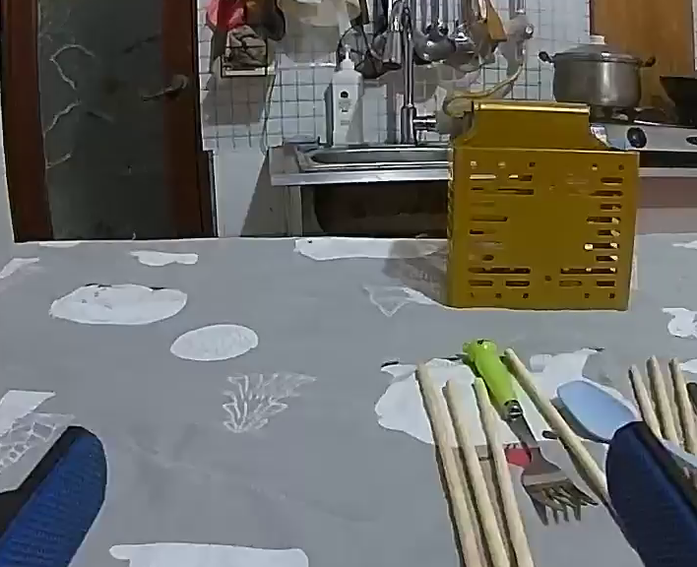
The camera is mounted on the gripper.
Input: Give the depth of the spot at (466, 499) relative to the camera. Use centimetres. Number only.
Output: 25.1
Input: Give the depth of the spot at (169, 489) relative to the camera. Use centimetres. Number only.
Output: 26.3
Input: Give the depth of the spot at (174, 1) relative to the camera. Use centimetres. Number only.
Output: 156.2
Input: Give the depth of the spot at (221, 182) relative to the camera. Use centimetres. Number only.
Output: 173.9
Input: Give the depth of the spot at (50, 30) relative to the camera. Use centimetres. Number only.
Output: 154.4
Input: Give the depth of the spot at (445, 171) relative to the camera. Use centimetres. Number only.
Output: 122.2
